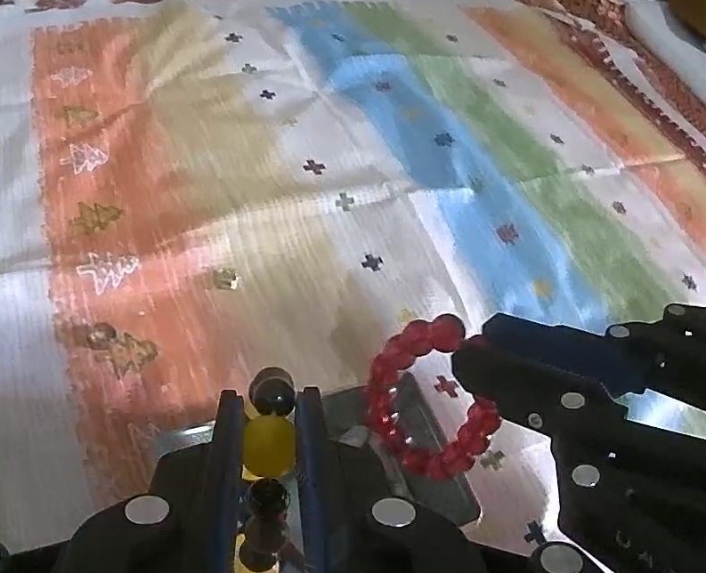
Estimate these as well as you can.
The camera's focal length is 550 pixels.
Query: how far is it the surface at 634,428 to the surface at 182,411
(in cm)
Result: 25.8 centimetres
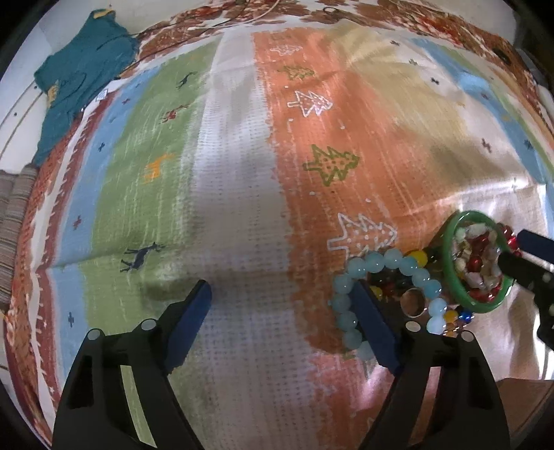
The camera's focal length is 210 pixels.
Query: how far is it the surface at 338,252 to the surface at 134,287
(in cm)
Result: 13.4 centimetres
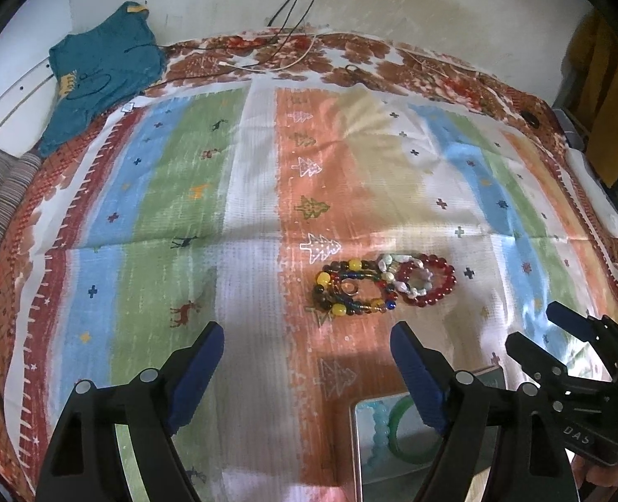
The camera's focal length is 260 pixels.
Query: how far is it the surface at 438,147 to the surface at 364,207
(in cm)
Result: 25.0 centimetres
